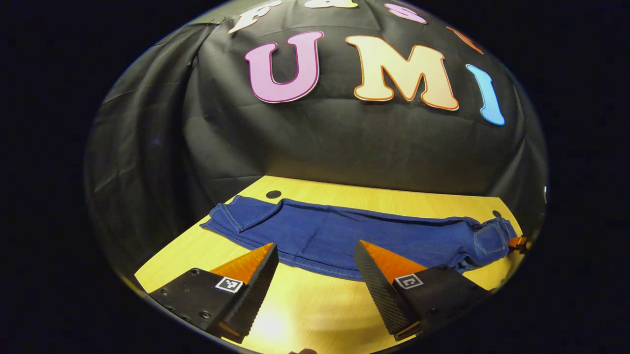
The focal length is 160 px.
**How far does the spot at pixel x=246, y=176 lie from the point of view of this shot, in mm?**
645 millimeters

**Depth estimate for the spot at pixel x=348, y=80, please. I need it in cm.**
35.2 centimeters

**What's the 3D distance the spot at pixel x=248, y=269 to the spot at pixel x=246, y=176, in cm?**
61.7 centimeters

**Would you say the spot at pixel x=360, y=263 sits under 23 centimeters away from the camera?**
yes

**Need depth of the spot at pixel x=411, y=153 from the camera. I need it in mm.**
411 millimeters

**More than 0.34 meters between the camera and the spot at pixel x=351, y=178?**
yes

